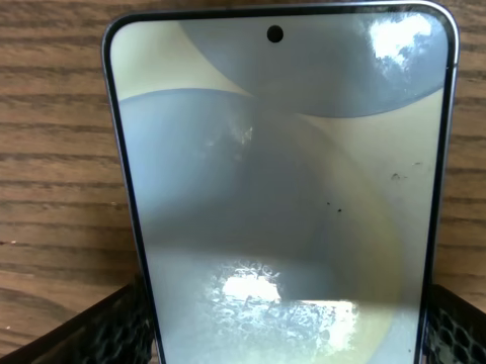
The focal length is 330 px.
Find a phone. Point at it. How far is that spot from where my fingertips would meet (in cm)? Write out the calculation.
Where the fingertips would meet: pixel (287, 299), depth ≈ 9.5 cm
Phone: pixel (282, 102), depth ≈ 7.0 cm
Forward = object depth - fingertip depth = 7.0 - 9.5 = -2.5 cm
Right of the fingertips ≈ -0.1 cm
Down from the fingertips ≈ -5.1 cm
Straight-line distance = √(forward² + right² + down²) = √((-2.5)² + (-0.1)² + (-5.1)²) = 5.7 cm
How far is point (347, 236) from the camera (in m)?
0.08
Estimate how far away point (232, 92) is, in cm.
7.0
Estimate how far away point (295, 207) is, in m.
0.08
